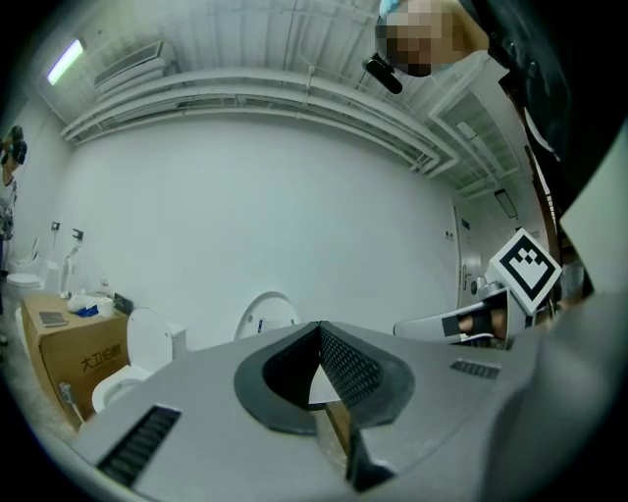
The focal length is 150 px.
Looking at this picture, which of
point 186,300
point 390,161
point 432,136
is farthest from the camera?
point 390,161

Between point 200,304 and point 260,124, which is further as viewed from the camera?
point 260,124

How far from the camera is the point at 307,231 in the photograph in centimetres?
107.8

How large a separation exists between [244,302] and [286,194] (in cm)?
83.7

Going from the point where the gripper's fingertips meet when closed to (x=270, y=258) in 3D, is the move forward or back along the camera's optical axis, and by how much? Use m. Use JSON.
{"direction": "forward", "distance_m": 0.877}

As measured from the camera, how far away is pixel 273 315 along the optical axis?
0.875m

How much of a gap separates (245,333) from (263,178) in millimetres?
1105

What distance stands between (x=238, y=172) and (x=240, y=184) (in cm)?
12.7

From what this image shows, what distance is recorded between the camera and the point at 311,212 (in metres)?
1.110

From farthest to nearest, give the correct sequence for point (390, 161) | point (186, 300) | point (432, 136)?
point (390, 161) → point (432, 136) → point (186, 300)

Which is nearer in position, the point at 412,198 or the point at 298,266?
the point at 298,266

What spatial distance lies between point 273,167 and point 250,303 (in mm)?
1042

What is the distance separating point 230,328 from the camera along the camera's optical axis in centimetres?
84.6

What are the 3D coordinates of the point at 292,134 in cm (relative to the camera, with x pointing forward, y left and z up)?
(119.4, 22.0, 109.1)

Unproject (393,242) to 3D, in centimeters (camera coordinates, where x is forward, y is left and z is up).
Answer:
(126.0, -71.4, 5.8)

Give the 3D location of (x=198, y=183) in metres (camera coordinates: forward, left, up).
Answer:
(0.935, 0.930, 0.518)

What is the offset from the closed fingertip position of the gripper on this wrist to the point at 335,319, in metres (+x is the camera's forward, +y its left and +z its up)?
(0.913, -0.133, -0.466)

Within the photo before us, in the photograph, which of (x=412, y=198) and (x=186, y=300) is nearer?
(x=186, y=300)

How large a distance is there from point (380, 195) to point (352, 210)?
37.5 centimetres

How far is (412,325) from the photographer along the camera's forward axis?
122mm

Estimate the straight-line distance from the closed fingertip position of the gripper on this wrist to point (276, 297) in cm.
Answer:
89.9

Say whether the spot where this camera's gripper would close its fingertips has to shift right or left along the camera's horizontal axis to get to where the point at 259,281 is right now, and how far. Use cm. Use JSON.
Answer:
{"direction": "left", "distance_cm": 38.7}

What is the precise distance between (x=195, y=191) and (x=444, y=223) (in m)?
2.645

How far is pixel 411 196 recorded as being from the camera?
56.32 inches

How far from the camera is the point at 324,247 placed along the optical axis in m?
1.090

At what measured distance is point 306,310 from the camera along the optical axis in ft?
3.237

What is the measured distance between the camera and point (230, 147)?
1035 millimetres
